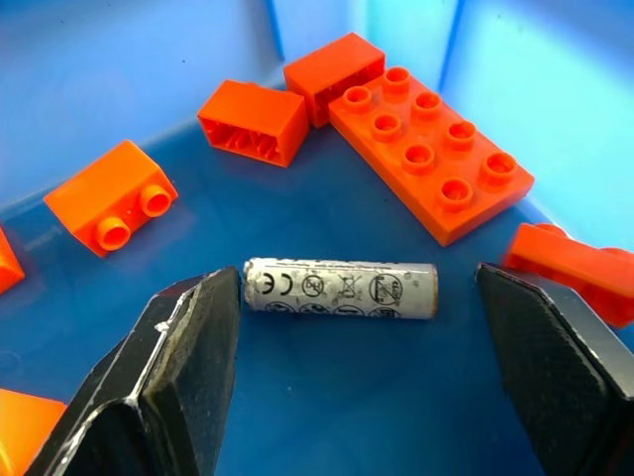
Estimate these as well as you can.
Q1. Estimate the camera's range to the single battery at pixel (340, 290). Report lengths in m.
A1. 0.093 m

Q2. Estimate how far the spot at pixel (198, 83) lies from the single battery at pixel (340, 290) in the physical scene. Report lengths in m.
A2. 0.085 m

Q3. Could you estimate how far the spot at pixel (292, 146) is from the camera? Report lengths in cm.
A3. 12.3 cm

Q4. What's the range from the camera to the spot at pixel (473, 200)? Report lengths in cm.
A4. 10.1 cm

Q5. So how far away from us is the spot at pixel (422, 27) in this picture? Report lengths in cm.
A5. 11.7 cm

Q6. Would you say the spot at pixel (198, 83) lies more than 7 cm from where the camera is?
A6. yep

